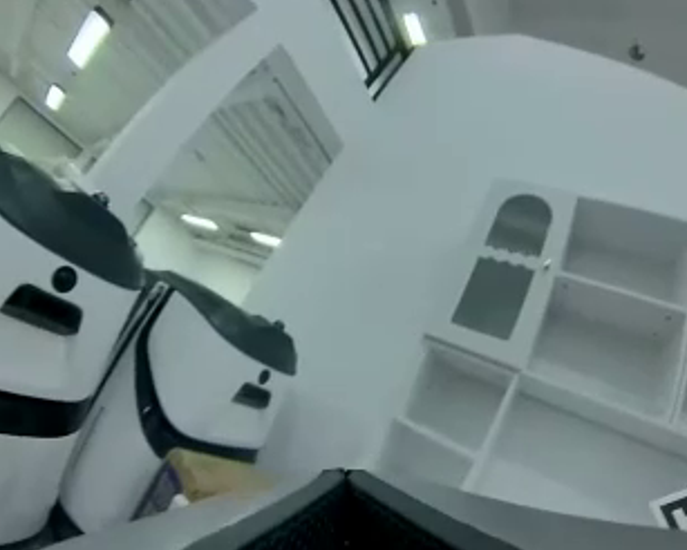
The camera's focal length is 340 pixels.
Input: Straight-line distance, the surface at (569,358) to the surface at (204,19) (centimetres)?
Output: 274.8 centimetres
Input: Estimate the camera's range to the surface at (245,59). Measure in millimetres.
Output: 1467 millimetres
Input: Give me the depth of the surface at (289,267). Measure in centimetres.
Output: 176.8 centimetres
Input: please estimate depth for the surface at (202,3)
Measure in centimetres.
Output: 177.7 centimetres
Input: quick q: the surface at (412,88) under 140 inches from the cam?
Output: yes
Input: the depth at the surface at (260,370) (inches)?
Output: 38.8 inches
